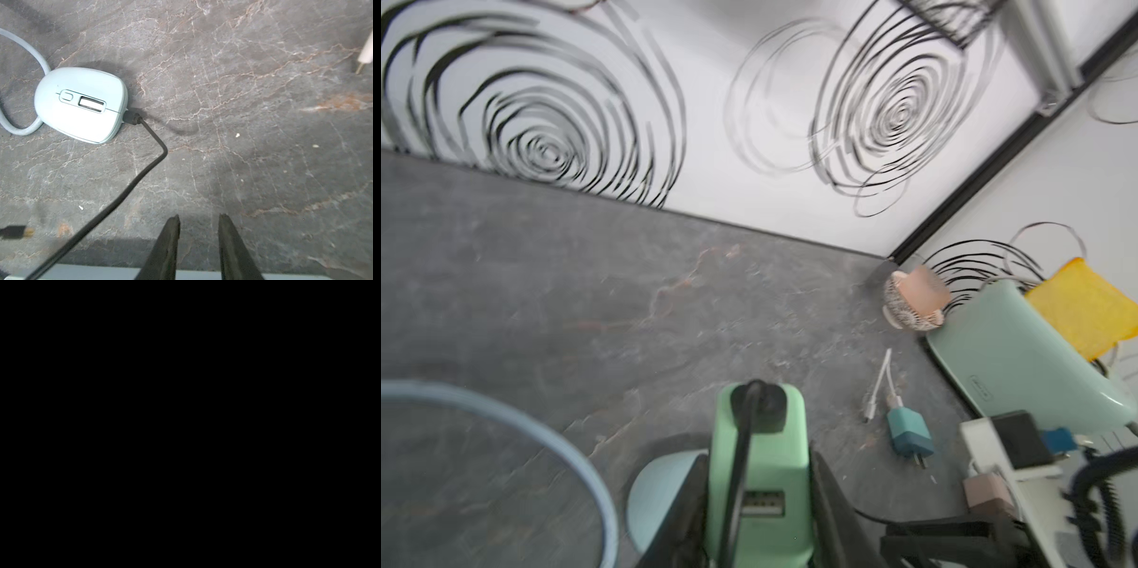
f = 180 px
Operator: how far is the loose black plug at column 12, row 231 away from the gripper tips
[A] 21.8 cm
[B] 34.8 cm
[C] 13.7 cm
[D] 8.6 cm
Robot: A
